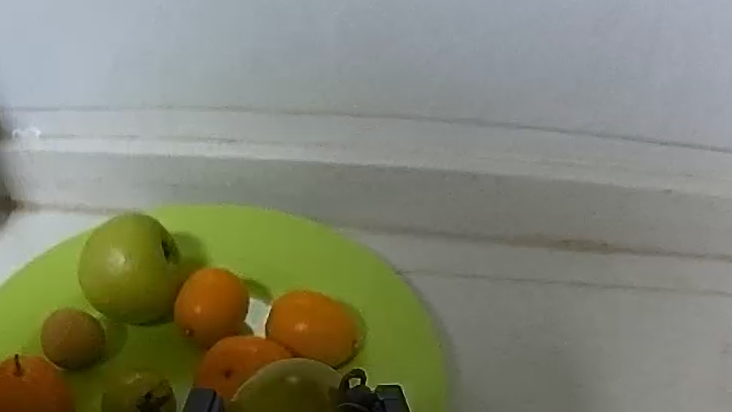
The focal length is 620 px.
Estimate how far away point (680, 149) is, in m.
0.283
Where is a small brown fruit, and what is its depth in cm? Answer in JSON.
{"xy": [75, 337], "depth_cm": 25.6}
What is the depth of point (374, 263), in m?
0.287
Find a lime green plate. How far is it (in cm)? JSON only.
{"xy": [387, 290], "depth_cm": 27.5}
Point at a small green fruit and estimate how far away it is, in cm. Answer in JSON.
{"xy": [140, 406], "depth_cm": 22.4}
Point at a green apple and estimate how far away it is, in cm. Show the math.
Pixel: (130, 267)
Endpoints: (110, 319), (159, 220)
Size in pixels = sqrt((159 - 110)**2 + (319 - 220)**2) = 110 px
Actual size ~ 4.9 cm
Distance = focal length * actual size / size in pixels = 620 * 4.9 / 110 = 27.6 cm
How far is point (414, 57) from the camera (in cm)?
28.5
